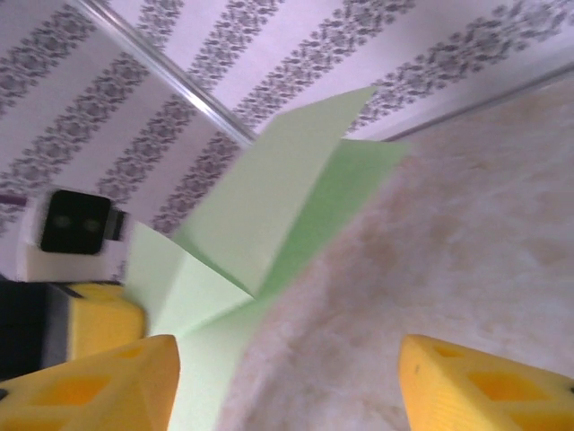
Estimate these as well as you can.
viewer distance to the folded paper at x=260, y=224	15 cm.
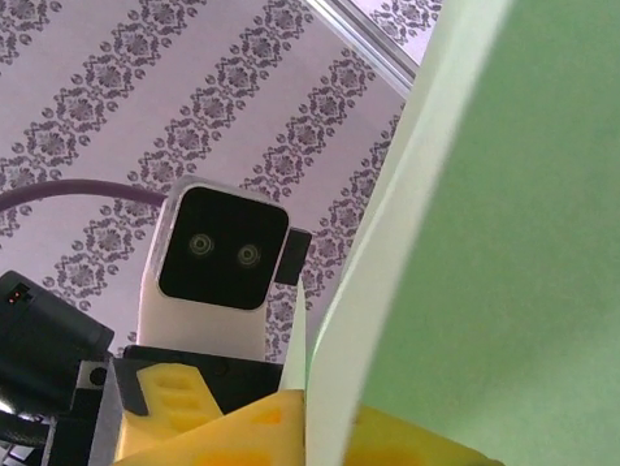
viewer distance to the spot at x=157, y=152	72 cm.
